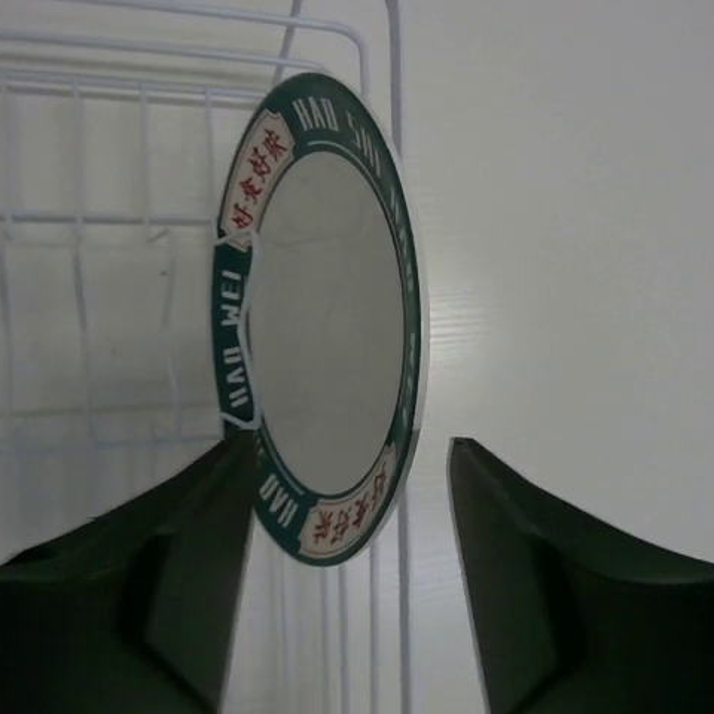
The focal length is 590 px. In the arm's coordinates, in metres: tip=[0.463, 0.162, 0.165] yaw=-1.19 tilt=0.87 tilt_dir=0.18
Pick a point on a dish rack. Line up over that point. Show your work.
Dish rack: at (55, 137)
Where the gripper would land: (277, 401)
Gap right in the picture ~ -0.110 m
Gap up in the picture ~ 0.134 m
Picture right, in the arm's axes = (cos(yaw), sin(yaw)) = (cos(-1.19), sin(-1.19)) = (0.372, -0.928)
Picture up, in the arm's axes = (-sin(yaw), cos(yaw)) = (0.928, 0.372)
Move = gap right * picture right + gap up * picture up = -0.110 * (0.372, -0.928) + 0.134 * (0.928, 0.372) = (0.083, 0.152) m
Goal = tip + move = (0.463, 0.162) + (0.083, 0.152) = (0.546, 0.314) m
Length of the move = sqrt(0.083**2 + 0.152**2) = 0.173 m
Lined up already (within 0.02 m)? 0.173 >= 0.02, so no
